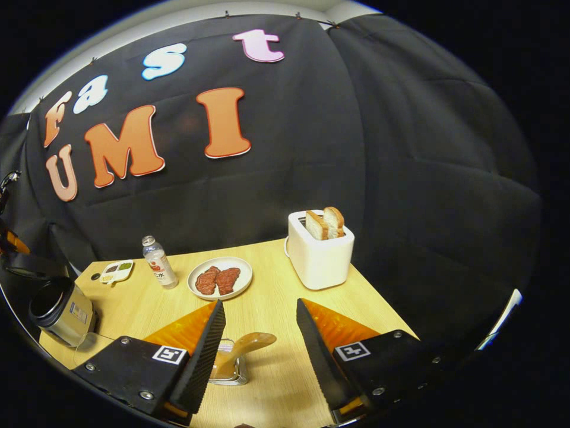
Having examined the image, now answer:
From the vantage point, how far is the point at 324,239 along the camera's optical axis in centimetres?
43.6

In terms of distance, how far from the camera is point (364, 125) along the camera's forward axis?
2.424 feet

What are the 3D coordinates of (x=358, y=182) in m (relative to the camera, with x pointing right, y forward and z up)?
(0.345, 0.824, 0.161)

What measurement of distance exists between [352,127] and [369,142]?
10.4 cm

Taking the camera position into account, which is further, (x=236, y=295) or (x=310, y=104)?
(x=310, y=104)

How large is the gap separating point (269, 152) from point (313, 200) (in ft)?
0.95

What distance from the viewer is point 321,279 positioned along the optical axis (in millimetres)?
442

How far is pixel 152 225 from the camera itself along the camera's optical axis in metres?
0.65

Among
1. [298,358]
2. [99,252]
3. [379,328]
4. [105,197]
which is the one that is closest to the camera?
[298,358]

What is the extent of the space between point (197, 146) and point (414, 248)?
0.93 m

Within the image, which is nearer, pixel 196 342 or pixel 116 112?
pixel 196 342

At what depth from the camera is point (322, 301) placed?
0.42 meters

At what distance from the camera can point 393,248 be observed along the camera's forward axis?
71.0 cm

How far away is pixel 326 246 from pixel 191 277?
0.41 meters

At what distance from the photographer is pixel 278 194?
755 mm

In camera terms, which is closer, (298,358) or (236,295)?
(298,358)

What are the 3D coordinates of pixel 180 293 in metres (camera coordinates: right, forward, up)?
(-0.302, 0.459, -0.271)

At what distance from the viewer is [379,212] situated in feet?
2.51

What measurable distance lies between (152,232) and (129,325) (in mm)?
471

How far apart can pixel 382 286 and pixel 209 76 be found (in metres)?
1.26

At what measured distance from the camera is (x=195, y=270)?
0.54 m

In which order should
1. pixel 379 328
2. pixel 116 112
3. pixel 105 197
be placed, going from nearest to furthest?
pixel 379 328, pixel 116 112, pixel 105 197

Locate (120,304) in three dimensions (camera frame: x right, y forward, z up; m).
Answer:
(-0.507, 0.361, -0.332)
